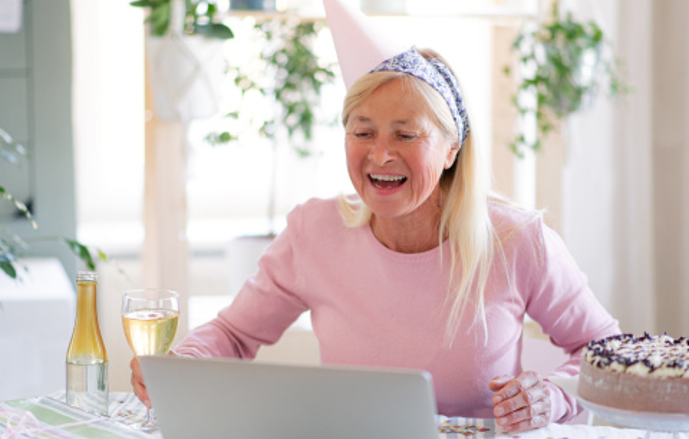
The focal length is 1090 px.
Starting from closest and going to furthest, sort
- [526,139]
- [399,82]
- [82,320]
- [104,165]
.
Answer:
[82,320] < [399,82] < [526,139] < [104,165]

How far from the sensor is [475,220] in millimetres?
1873

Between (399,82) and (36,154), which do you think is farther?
(36,154)

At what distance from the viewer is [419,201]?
5.87 ft

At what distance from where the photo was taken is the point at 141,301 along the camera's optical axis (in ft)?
4.81

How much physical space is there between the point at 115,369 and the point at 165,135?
0.81m

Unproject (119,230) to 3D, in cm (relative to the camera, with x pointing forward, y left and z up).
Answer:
(386, 79, -4)

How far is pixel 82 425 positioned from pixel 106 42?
8.46 feet

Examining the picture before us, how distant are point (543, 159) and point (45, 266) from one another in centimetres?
146

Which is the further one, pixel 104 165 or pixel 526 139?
pixel 104 165

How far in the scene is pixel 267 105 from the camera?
11.8ft

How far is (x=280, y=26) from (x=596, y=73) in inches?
36.1

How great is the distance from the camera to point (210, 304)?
11.7 ft

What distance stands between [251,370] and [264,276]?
2.66 ft

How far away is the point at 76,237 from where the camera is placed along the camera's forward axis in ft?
10.2

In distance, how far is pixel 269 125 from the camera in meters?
3.23

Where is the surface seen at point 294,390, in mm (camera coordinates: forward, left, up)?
(1175, 53, -185)

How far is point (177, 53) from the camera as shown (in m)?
2.71

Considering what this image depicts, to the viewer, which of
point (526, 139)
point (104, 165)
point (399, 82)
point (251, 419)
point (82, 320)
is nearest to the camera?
point (251, 419)

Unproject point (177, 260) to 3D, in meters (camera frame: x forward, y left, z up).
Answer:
(3.03, 0.46, -0.11)

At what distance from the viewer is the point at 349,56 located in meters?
1.84

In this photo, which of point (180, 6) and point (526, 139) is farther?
point (526, 139)

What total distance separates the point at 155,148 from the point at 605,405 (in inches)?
77.8
